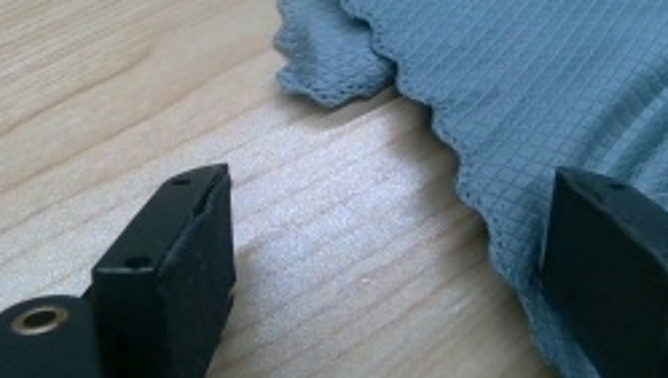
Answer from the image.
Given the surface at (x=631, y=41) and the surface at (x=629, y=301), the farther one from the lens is the surface at (x=631, y=41).
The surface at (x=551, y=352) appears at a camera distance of 0.10 m.
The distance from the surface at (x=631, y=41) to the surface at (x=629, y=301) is 0.07 m.
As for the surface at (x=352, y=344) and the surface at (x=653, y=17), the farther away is the surface at (x=653, y=17).
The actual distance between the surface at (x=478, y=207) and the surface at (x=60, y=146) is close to 0.09 m.
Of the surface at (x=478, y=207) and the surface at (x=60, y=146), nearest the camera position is the surface at (x=478, y=207).
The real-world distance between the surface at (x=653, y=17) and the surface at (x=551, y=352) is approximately 0.08 m.
